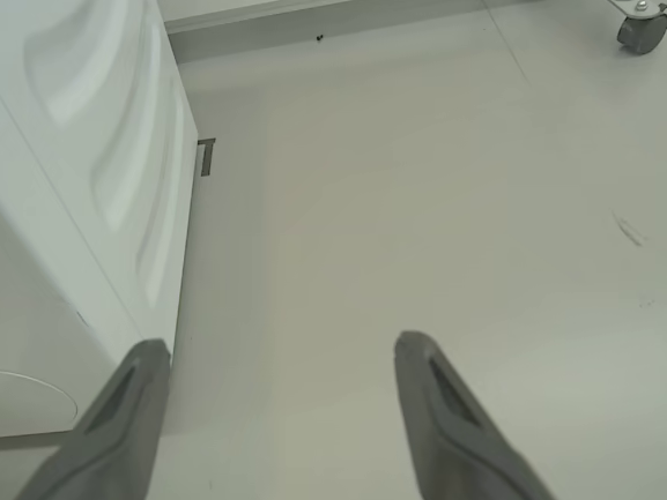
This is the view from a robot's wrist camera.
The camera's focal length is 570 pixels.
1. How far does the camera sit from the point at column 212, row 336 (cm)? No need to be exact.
Looks like 55 cm.
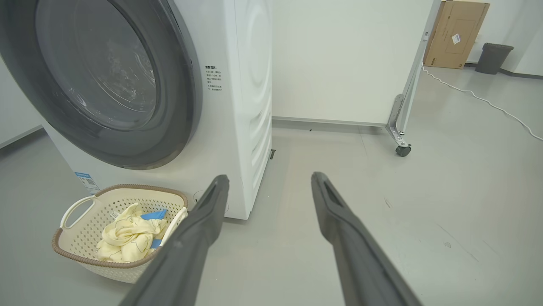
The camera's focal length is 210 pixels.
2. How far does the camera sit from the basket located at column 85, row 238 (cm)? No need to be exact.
Looks like 53 cm.
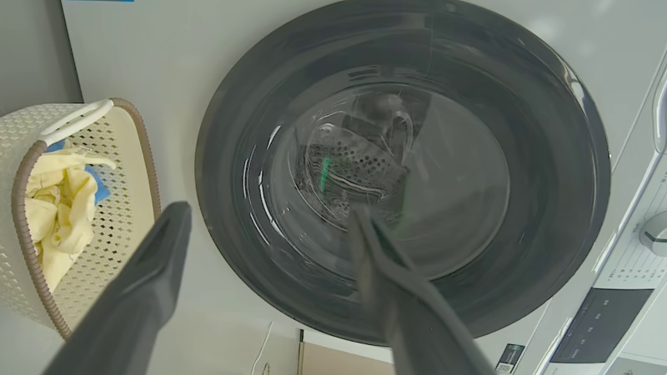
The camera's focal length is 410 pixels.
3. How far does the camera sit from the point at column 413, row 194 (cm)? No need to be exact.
Looks like 58 cm.
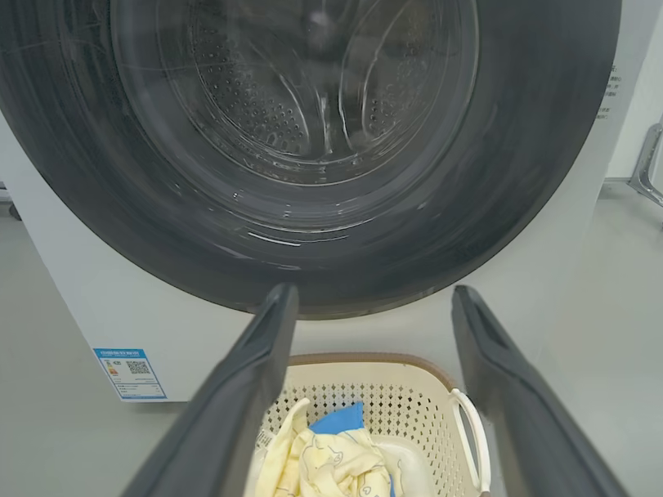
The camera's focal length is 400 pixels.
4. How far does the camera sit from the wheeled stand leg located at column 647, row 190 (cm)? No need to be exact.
Looks like 101 cm.
